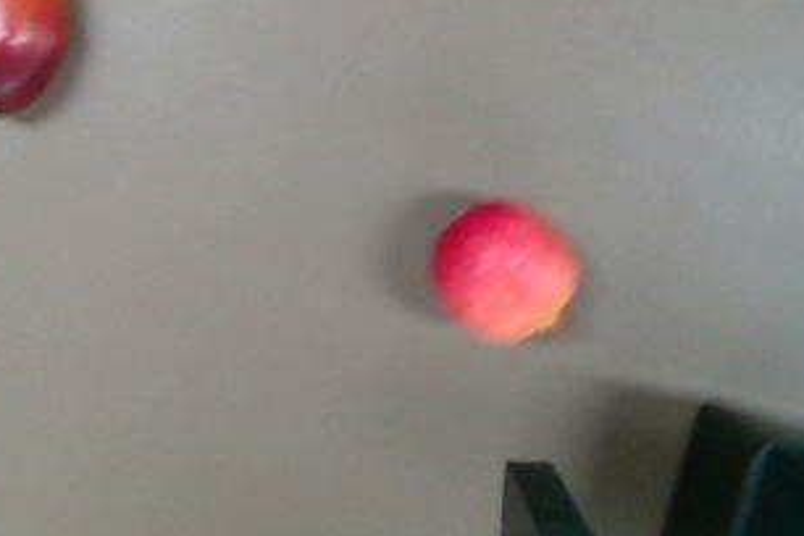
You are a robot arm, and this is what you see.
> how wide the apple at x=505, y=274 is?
7.8cm
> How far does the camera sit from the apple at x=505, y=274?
54.4cm
